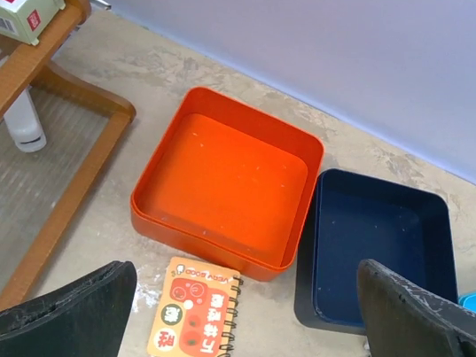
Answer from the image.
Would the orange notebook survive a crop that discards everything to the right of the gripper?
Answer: yes
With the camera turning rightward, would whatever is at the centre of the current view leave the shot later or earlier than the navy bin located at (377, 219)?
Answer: earlier
